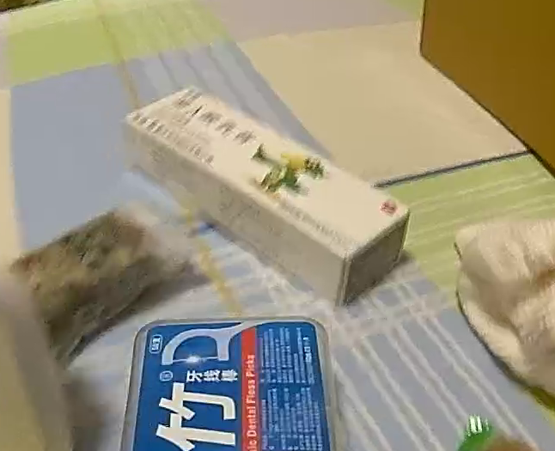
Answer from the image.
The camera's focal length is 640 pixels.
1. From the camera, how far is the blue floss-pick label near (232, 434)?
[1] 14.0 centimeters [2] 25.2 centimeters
[1]
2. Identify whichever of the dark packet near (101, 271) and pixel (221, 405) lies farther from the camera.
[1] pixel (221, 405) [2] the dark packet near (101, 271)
[2]
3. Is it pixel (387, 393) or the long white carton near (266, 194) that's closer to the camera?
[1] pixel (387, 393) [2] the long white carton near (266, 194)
[1]
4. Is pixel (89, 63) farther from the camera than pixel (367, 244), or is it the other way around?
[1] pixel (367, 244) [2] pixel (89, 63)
[2]
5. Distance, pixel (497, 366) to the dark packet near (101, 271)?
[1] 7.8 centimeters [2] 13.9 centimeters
[2]
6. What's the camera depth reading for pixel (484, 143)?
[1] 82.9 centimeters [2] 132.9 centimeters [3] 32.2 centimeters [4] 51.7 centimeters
[3]
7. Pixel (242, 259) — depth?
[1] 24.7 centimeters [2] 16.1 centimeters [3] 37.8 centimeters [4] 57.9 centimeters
[1]
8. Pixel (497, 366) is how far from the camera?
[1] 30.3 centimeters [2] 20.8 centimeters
[2]
